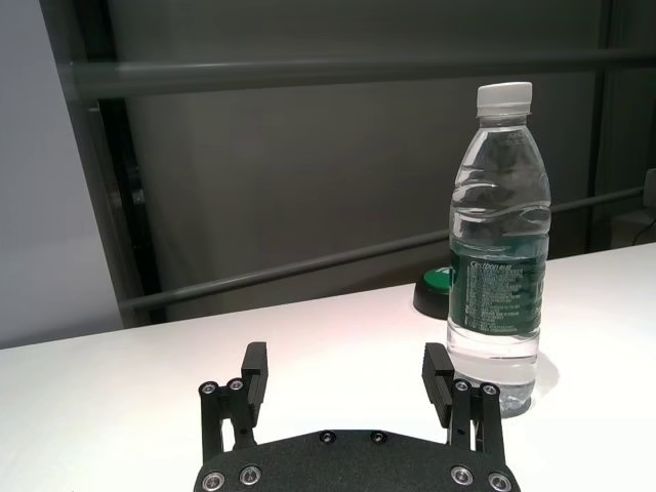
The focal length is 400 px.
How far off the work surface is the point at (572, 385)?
Roughly 0.000 meters
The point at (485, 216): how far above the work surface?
Roughly 0.147 meters
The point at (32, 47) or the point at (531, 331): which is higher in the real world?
The point at (32, 47)
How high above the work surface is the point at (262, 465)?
Roughly 0.130 meters
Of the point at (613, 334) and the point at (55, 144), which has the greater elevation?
The point at (55, 144)
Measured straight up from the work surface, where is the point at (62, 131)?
Roughly 0.227 meters
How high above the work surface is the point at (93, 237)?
Roughly 0.110 meters
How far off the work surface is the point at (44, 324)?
Roughly 0.017 meters
